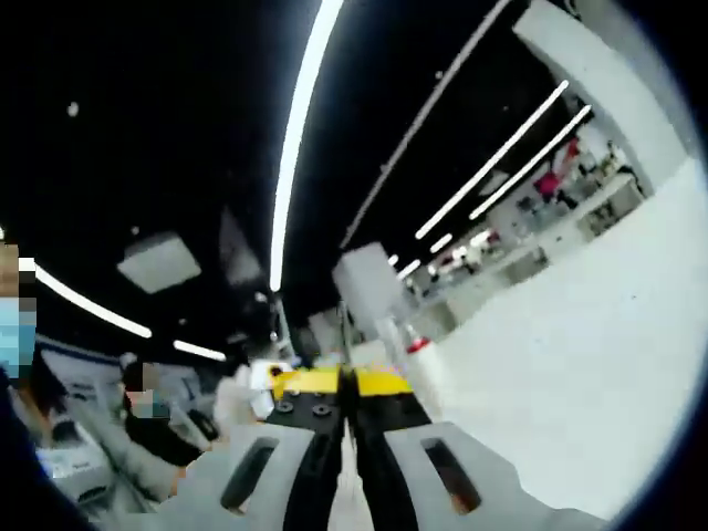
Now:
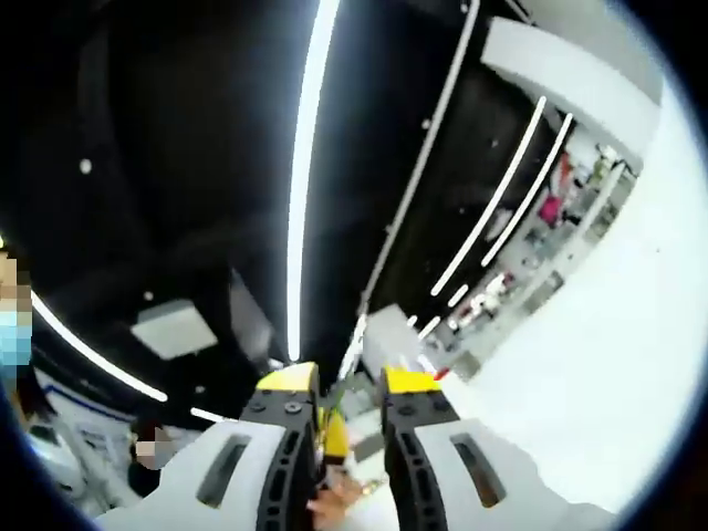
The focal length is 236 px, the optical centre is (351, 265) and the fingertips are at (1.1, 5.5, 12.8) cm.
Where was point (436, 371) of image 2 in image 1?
[414, 338]
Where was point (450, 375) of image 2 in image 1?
[429, 348]
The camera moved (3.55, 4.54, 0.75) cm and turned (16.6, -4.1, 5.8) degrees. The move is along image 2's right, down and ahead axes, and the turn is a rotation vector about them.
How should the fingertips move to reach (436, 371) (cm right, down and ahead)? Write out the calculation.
In image 1: (414, 338)
Lens distortion: too large to triangulate
Estimated depth ≈ 27.8 cm
Right of the camera ≈ 11.4 cm
Down from the camera ≈ 14.2 cm
From the fingertips = (right, down, depth) − fingertips = (11.4, 14.2, 27.8) − (1.1, 5.5, 12.8) = (10.3, 8.7, 15.0) cm
Would closing now pinch that exact spot? no
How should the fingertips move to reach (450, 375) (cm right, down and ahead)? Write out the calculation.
In image 1: (429, 348)
Lens distortion: too large to triangulate
Estimated depth ≈ 27.0 cm
Right of the camera ≈ 13.3 cm
Down from the camera ≈ 14.8 cm
From the fingertips = (right, down, depth) − fingertips = (13.3, 14.8, 27.0) − (1.1, 5.5, 12.8) = (12.2, 9.3, 14.2) cm
Would closing now pinch that exact spot? no
